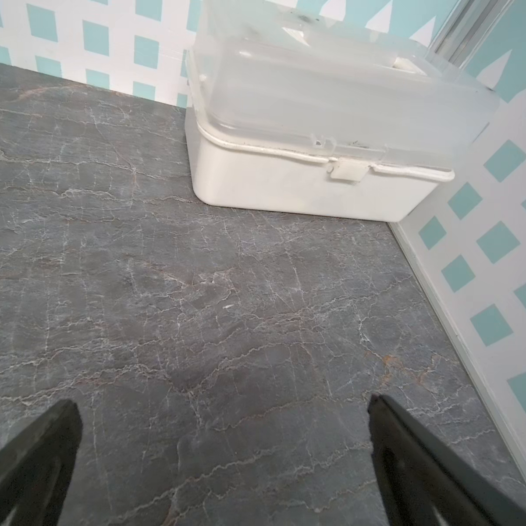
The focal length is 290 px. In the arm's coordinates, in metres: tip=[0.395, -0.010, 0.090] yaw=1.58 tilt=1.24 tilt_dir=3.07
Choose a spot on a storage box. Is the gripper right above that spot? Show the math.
Storage box: pixel (334, 119)
Going straight down, the gripper lands at: (185, 472)
Error right in the picture ≈ 0.085 m
Error up in the picture ≈ 0.207 m
Picture right, in the arm's axes = (cos(yaw), sin(yaw)) = (cos(1.58), sin(1.58)) = (-0.009, 1.000)
Picture up, in the arm's axes = (-sin(yaw), cos(yaw)) = (-1.000, -0.009)
Move = error right × picture right + error up × picture up = 0.085 × (-0.009, 1.000) + 0.207 × (-1.000, -0.009) = (-0.208, 0.083) m
Target = tip + move = (0.395, -0.010) + (-0.208, 0.083) = (0.187, 0.073) m
Distance to move = √((-0.208)² + 0.083²) = 0.224 m
Lined up (within 0.02 m)? 0.224 ≥ 0.02, so no
